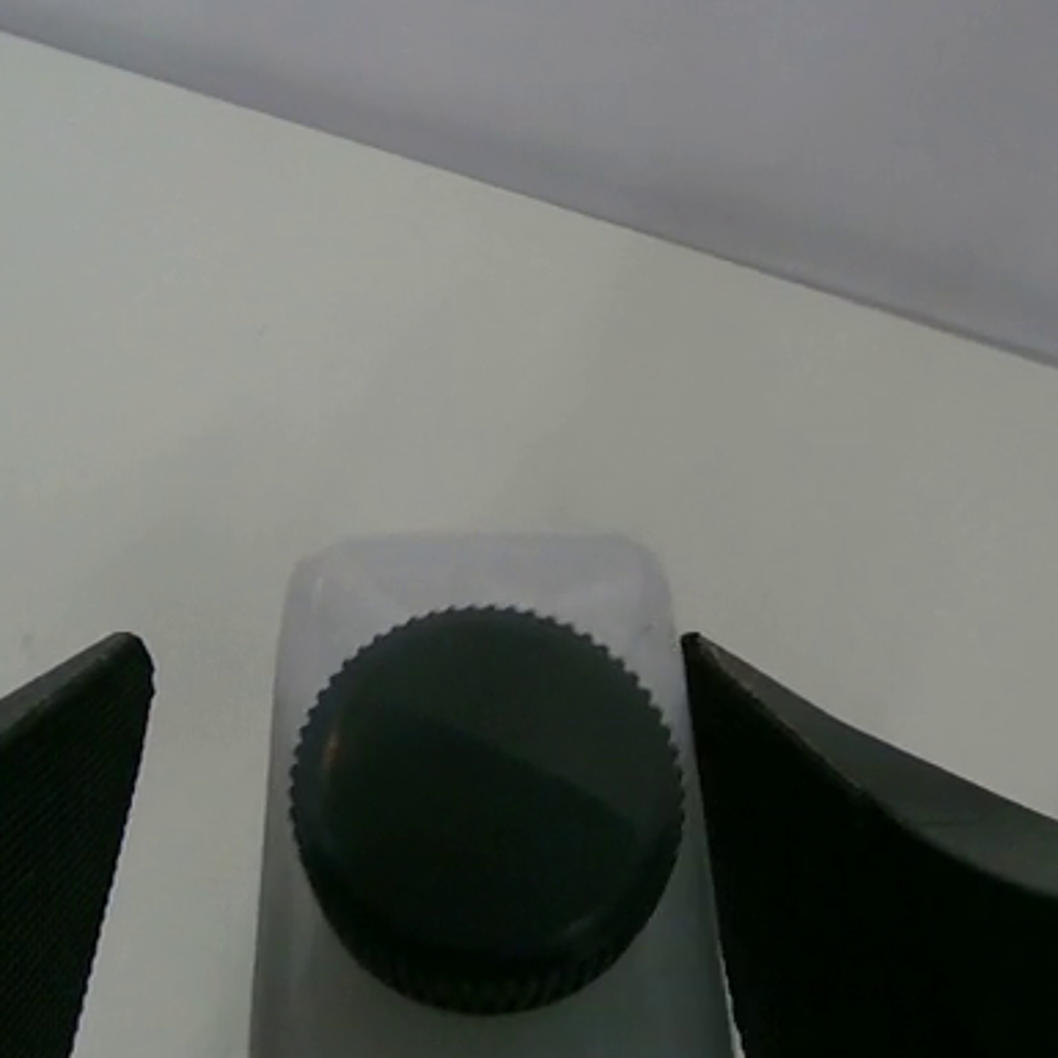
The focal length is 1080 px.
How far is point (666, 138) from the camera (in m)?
0.338
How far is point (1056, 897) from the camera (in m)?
0.064
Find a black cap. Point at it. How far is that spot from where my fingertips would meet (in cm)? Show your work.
Where the fingertips would meet: pixel (410, 651), depth ≈ 14.9 cm
Black cap: pixel (487, 814), depth ≈ 9.4 cm
Forward = object depth - fingertip depth = 9.4 - 14.9 = -5.5 cm
Right of the fingertips ≈ 0.7 cm
Down from the fingertips ≈ 0.8 cm
Straight-line distance = sqrt(forward^2 + right^2 + down^2) = sqrt((-5.5)^2 + 0.7^2 + 0.8^2) = 5.6 cm
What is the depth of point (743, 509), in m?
0.321
